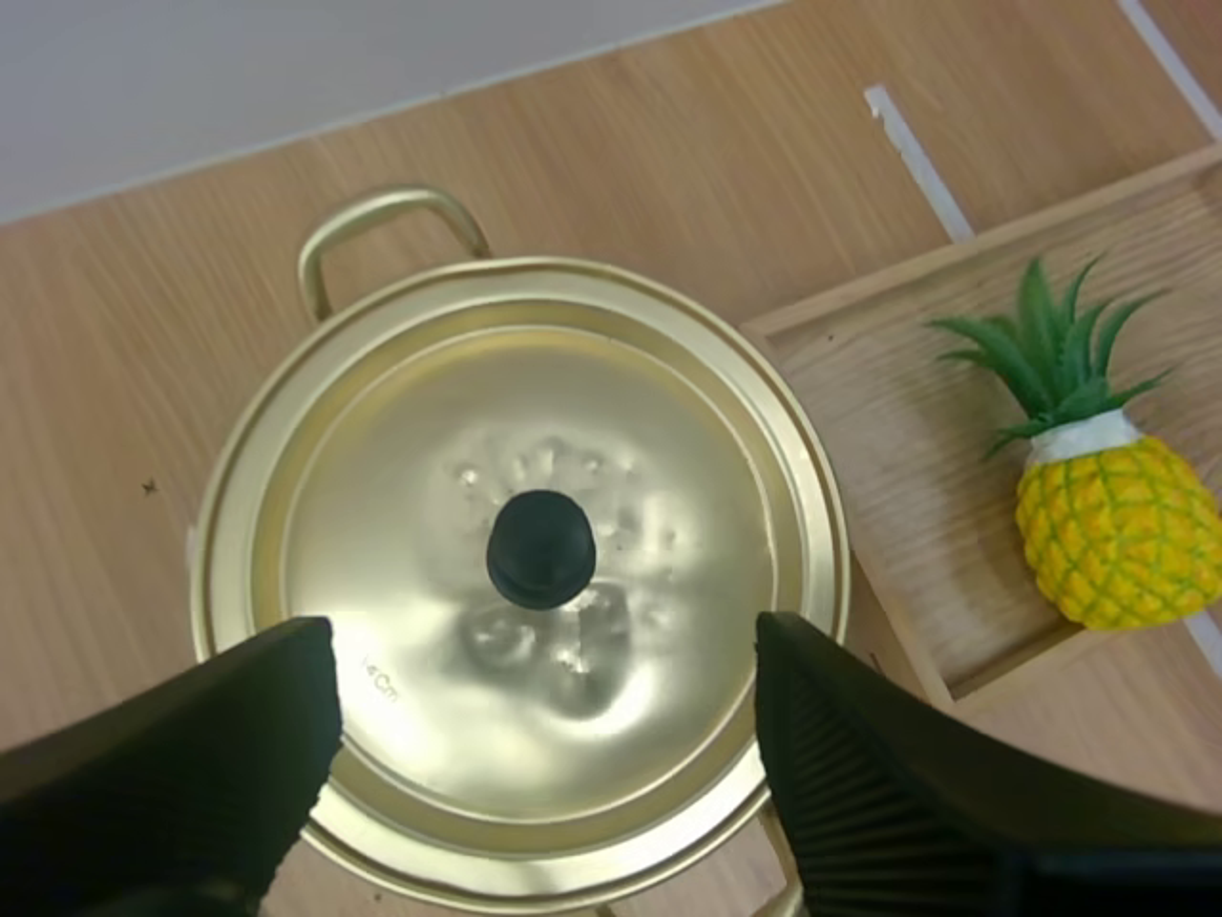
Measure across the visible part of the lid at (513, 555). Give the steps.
Physical size ≈ 16.8 cm
Endpoints: (365, 300), (692, 861)
Size in pixels = √((692 - 365)² + (861 - 300)²) = 649 px
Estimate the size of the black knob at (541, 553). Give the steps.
Physical size ≈ 2.8 cm
Endpoints: (541, 491), (541, 608)
Size in pixels = 608 - 491 = 117 px
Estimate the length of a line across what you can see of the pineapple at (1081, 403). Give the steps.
Physical size ≈ 12.4 cm
Endpoints: (1026, 271), (1172, 620)
Size in pixels = √((1172 - 1026)² + (620 - 271)²) = 378 px
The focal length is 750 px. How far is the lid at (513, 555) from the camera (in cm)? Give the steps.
Distance = focal length · physical size / size in pixels = 750 · 16.8 / 649 = 19.4 cm
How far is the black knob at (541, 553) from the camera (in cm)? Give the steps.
Distance = focal length · physical size / size in pixels = 750 · 2.8 / 117 = 17.9 cm
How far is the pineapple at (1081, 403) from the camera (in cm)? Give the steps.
Distance = focal length · physical size / size in pixels = 750 · 12.4 / 378 = 24.6 cm
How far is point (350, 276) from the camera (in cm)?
28.7
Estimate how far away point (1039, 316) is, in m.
0.258
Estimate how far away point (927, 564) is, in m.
0.279
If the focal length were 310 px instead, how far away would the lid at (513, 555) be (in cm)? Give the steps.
Distance = focal length · physical size / size in pixels = 310 · 16.8 / 649 = 8.0 cm
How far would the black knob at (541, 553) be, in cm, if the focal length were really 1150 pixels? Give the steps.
Distance = focal length · physical size / size in pixels = 1150 · 2.8 / 117 = 27.5 cm
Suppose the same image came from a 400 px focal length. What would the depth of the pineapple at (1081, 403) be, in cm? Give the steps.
Distance = focal length · physical size / size in pixels = 400 · 12.4 / 378 = 13.1 cm
